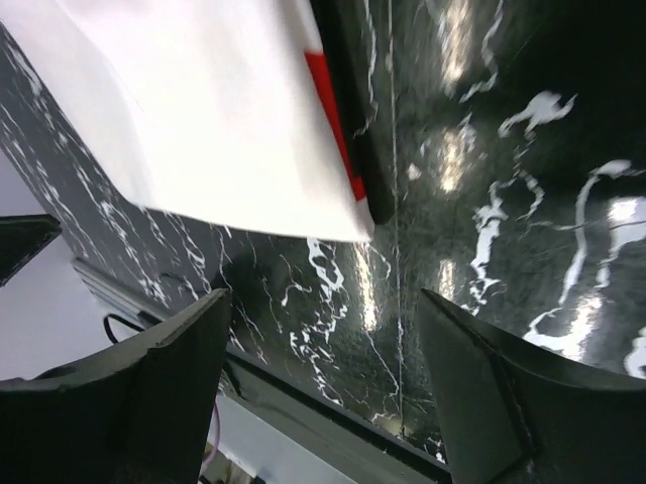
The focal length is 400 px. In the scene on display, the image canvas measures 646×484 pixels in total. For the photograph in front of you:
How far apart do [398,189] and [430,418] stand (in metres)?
0.19

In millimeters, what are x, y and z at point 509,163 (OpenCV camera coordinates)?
(67, -31, 145)

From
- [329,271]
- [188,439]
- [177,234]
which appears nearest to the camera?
[188,439]

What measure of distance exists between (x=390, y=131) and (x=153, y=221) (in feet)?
0.91

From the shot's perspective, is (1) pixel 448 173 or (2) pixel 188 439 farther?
(1) pixel 448 173

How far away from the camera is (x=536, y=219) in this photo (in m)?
0.15

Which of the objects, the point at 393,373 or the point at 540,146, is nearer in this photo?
the point at 540,146

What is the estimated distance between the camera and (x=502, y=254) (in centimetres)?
17.0

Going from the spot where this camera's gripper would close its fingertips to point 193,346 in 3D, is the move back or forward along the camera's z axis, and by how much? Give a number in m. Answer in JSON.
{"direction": "back", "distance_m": 0.043}

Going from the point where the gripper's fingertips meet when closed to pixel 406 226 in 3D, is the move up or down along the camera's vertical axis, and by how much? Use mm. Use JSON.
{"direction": "up", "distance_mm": 29}

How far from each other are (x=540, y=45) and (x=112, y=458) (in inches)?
5.93

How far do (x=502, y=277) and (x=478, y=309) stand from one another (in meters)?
0.03

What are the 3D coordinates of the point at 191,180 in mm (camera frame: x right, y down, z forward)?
(-82, -40, 239)

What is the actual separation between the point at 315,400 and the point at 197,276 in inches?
6.79

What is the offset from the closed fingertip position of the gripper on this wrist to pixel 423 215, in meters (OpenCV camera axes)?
(0.046, -0.034, 0.033)

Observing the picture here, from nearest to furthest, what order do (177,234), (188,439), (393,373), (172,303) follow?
(188,439)
(393,373)
(177,234)
(172,303)

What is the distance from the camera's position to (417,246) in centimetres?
19.6

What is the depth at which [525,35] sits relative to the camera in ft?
0.39

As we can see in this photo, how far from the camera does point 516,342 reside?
0.09 m

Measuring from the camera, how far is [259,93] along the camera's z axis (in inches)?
6.44

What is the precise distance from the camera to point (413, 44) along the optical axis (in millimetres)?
140

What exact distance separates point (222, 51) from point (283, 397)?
1.241 feet

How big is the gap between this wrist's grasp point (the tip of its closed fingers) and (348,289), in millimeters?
103

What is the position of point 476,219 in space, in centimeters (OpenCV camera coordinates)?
(6.4, -1.1, 16.7)

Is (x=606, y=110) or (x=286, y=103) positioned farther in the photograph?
(x=286, y=103)

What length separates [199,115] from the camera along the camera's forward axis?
0.638 feet

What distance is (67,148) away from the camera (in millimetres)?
390
